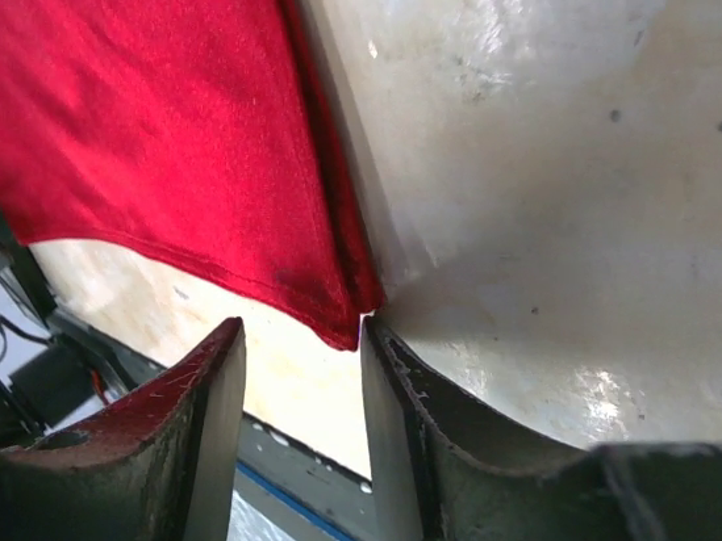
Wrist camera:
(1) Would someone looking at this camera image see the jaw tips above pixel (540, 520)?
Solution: Yes.
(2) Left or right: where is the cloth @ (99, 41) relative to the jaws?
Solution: Left.
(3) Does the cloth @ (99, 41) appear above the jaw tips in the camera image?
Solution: Yes.
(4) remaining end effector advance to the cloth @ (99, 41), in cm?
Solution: About 6.3 cm.
